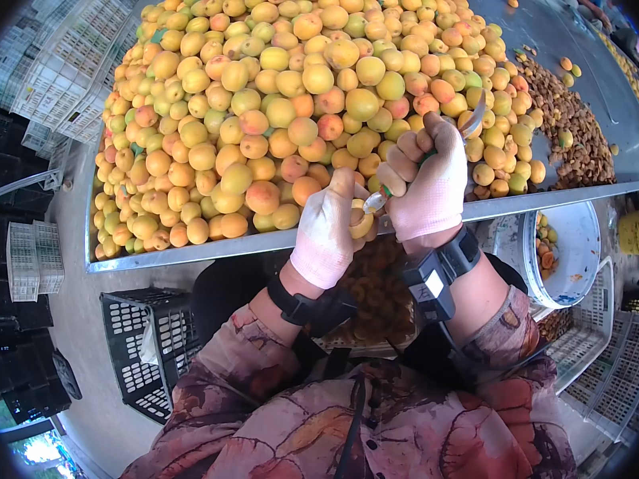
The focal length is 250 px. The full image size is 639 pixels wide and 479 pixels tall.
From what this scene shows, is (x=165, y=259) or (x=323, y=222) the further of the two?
(x=165, y=259)

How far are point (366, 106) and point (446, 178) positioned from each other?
170mm

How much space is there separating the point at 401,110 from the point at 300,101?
0.153 meters

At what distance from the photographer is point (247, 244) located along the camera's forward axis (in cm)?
33.9

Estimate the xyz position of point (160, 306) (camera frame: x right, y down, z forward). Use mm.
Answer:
(-478, 203, 607)

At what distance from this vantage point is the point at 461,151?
0.188 m

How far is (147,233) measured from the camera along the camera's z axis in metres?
0.355

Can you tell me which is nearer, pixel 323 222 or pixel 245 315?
pixel 323 222

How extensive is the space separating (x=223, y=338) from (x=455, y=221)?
10.95 inches

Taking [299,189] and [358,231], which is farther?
[299,189]

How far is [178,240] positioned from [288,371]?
262mm

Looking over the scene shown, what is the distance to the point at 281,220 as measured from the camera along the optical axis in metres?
0.321

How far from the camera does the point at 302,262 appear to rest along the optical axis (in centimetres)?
24.3

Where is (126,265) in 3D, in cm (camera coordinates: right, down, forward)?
(-37.9, 5.4, 37.1)

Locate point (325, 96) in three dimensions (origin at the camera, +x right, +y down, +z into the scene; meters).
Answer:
(0.009, -0.197, 0.296)

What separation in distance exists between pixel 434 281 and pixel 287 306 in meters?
0.149

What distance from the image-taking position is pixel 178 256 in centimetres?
35.9

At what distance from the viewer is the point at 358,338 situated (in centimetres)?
52.7

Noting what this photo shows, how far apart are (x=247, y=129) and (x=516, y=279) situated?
0.434 metres

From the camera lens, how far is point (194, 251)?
0.353m

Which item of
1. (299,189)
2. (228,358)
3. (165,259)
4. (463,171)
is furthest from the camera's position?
(165,259)

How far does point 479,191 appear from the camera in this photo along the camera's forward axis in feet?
1.085

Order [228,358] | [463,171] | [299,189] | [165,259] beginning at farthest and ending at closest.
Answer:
[165,259]
[299,189]
[228,358]
[463,171]
